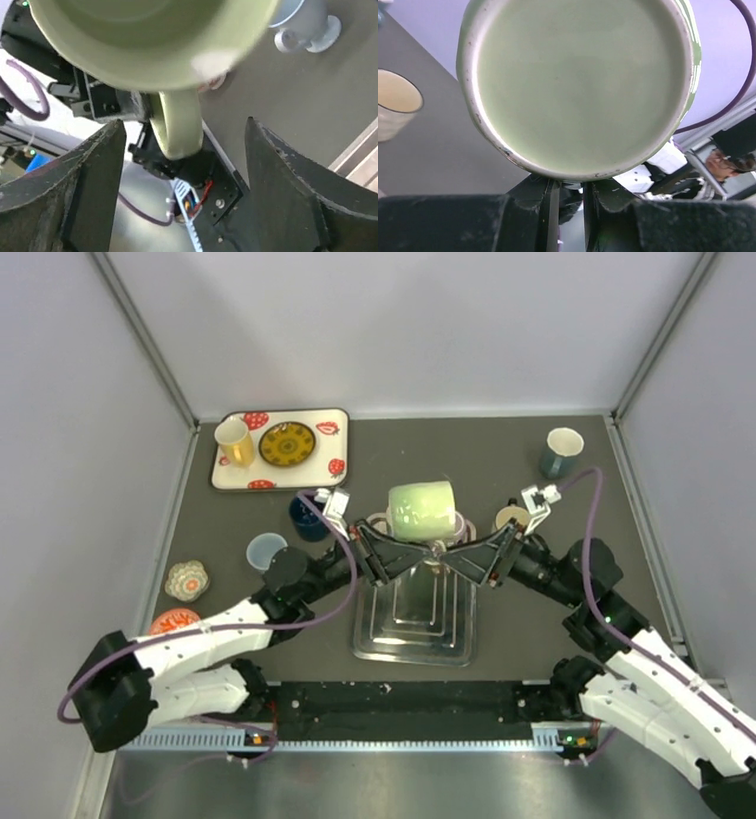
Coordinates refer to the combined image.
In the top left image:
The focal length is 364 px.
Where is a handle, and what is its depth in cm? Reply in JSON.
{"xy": [176, 122], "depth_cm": 13.9}
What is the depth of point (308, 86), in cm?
53.6
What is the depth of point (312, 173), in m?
0.091
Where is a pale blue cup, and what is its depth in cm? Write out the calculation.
Position in the image: (303, 19)
Opposite edges: (274, 41), (323, 1)
Size in the image = √((323 - 274)² + (41 - 1)²) = 63 px
Real size ≈ 8.8 cm
Distance from the camera = focal length × real size / size in the image = 364 × 8.8 / 63 = 50.8 cm
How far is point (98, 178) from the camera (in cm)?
10.6
